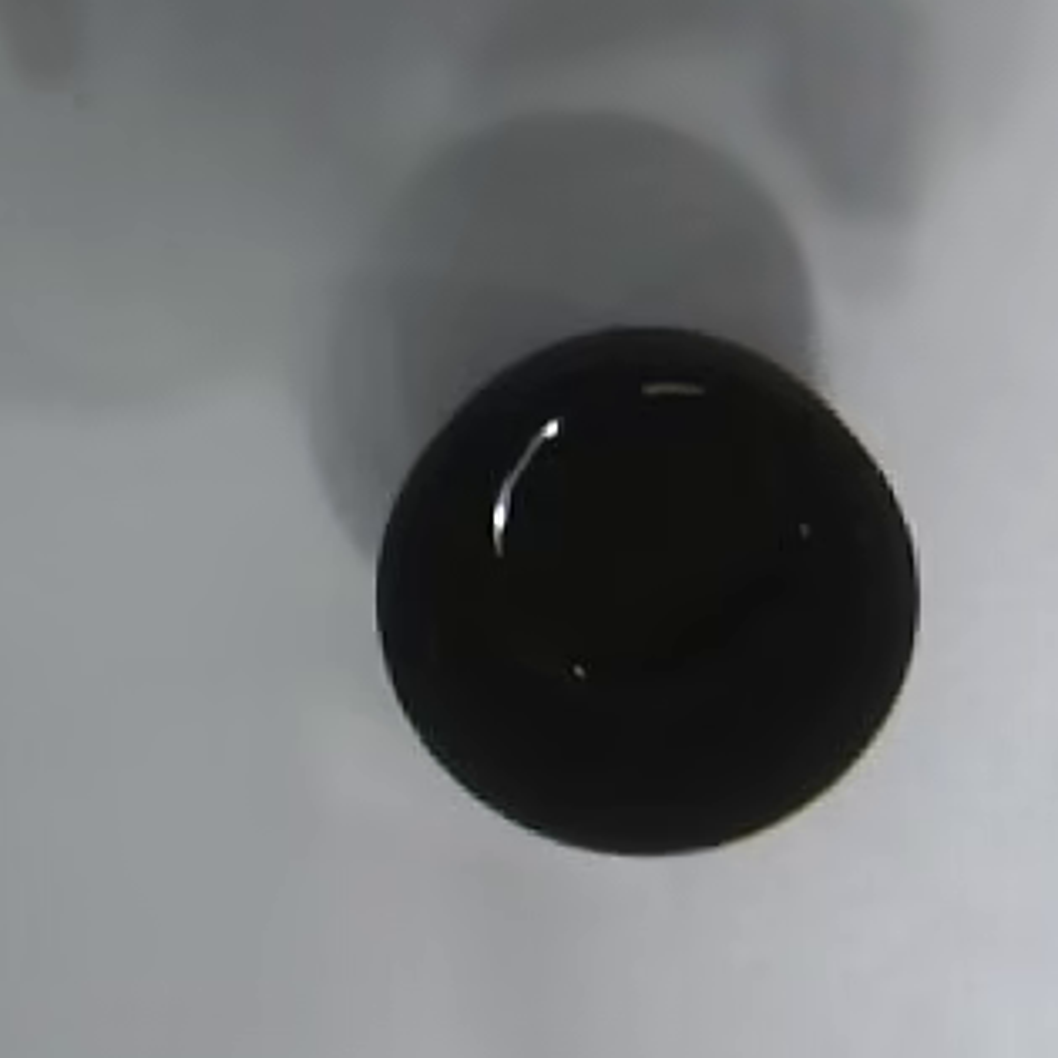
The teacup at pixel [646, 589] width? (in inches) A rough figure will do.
Just about 2 in.

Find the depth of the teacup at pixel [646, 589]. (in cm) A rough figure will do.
Approximately 17 cm.

